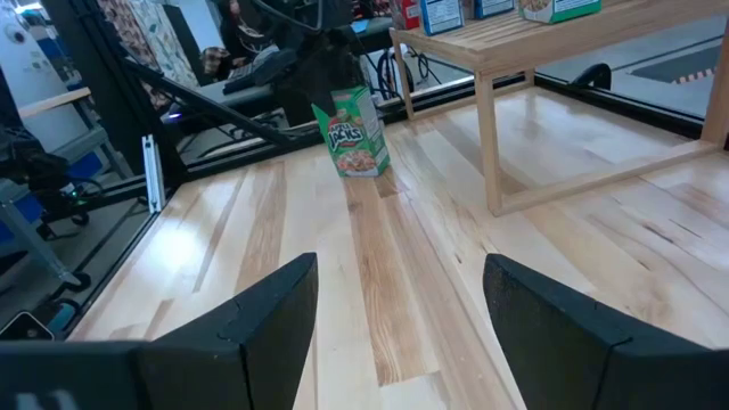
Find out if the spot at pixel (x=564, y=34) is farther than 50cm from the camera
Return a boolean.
False
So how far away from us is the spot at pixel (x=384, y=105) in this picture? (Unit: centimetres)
79.2cm
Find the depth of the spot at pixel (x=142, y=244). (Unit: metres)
0.549m
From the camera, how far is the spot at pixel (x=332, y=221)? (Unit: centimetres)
46.9cm
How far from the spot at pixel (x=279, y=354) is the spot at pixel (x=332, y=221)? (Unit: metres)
0.397m
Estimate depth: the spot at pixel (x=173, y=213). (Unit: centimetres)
62.2cm
